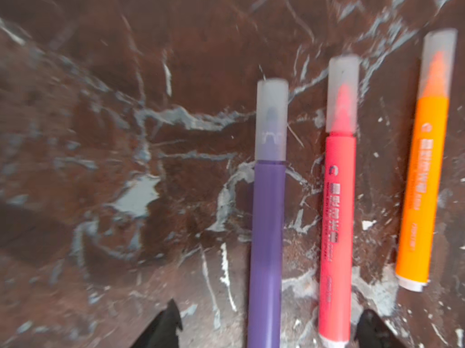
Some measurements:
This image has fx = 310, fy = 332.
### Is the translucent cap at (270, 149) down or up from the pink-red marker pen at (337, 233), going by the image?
up

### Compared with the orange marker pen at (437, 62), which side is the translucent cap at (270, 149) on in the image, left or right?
left

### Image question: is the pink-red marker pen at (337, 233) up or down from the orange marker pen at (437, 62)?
down

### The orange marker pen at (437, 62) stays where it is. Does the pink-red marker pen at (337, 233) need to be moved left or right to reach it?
right

